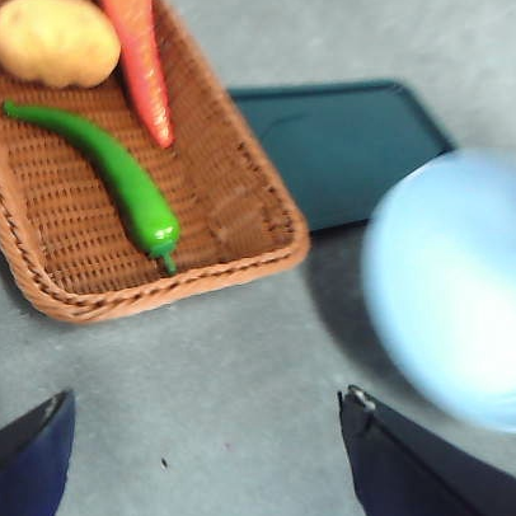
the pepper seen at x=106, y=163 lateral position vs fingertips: 2.8 inches left.
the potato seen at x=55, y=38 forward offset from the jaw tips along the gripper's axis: 13.0 inches.
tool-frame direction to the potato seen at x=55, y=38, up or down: Up.
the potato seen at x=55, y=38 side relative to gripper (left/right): Left.
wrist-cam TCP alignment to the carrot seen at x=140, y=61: 2.1 inches left, then 3.2 inches up.
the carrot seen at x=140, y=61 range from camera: 17.2 inches.
